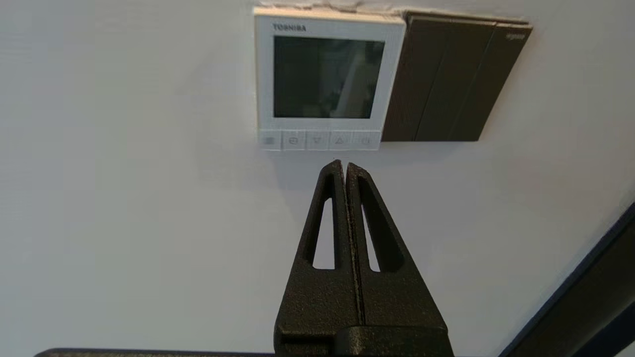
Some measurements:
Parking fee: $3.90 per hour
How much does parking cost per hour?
Parking costs $3.90 per hour.
Which of pixel column 527, row 236 and the buttons at pixel column 320, row 141 is at the front, depth-wise?
buttons at pixel column 320, row 141
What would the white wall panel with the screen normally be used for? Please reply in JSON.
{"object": "white wall-mounted control panel", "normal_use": "adjusting settings on a connected system, likely heating or air conditioning"}
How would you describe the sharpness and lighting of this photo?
Slightly soft, with dim lighting
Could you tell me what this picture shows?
A black two-fingered gripper points toward a pale wall that holds a white Toshiba control panel with a dark screen, next to a dark brown switch plate.
